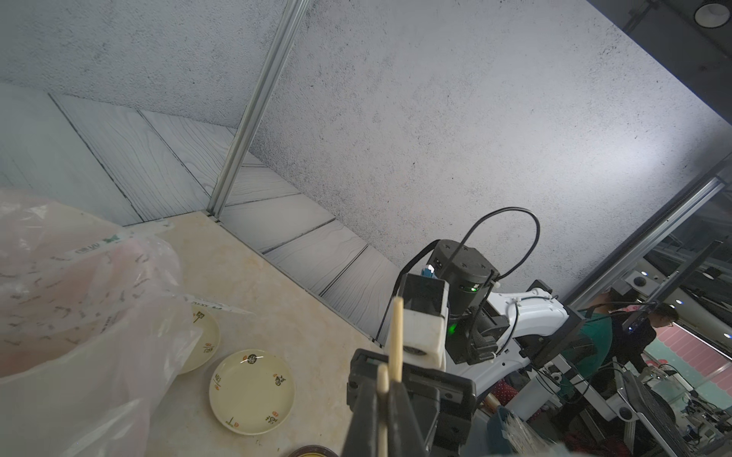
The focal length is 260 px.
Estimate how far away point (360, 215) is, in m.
0.76
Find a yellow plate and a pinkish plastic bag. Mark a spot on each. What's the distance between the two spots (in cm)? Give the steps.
Yellow plate: pixel (252, 383), depth: about 47.7 cm
Pinkish plastic bag: pixel (100, 335), depth: about 19.2 cm
Difference across the image: about 18.3 cm
Depth difference = 47.7 - 19.2 = 28.5 cm
Total distance = sqrt(difference across the image^2 + depth difference^2) = sqrt(18.3^2 + 28.5^2) = 33.9 cm
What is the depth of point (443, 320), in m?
0.15
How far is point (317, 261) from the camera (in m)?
0.82
